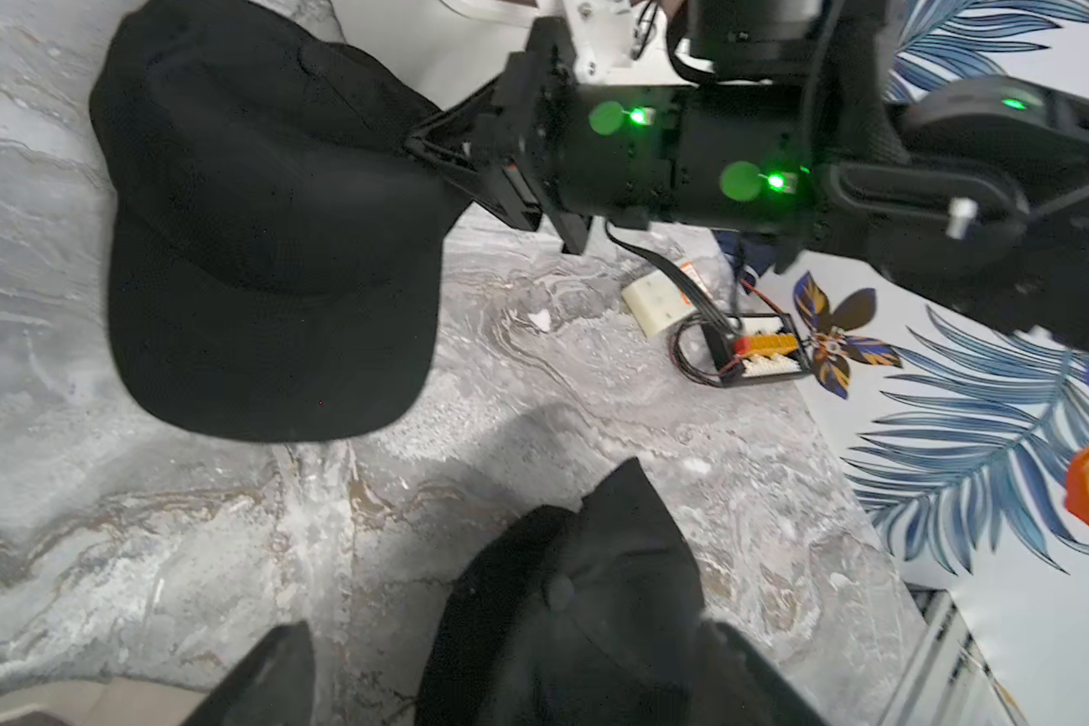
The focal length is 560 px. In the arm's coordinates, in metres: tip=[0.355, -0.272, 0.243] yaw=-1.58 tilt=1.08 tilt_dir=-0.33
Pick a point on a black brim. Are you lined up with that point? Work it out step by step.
Black brim: at (241, 364)
Going straight down, the gripper lands at: (259, 678)
Error right in the picture ≈ -0.040 m
Error up in the picture ≈ 0.142 m
Picture right, in the arm's axes = (cos(yaw), sin(yaw)) = (cos(-1.58), sin(-1.58)) = (-0.009, -1.000)
Picture up, in the arm's axes = (-sin(yaw), cos(yaw)) = (1.000, -0.009)
Move = error right × picture right + error up × picture up = -0.040 × (-0.009, -1.000) + 0.142 × (1.000, -0.009) = (0.142, 0.039) m
New position = tip + move = (0.355, -0.272) + (0.142, 0.039) = (0.497, -0.233) m
Length of the move = √(0.142² + 0.039²) = 0.147 m
Lined up (within 0.02 m)? 0.147 ≥ 0.02, so no
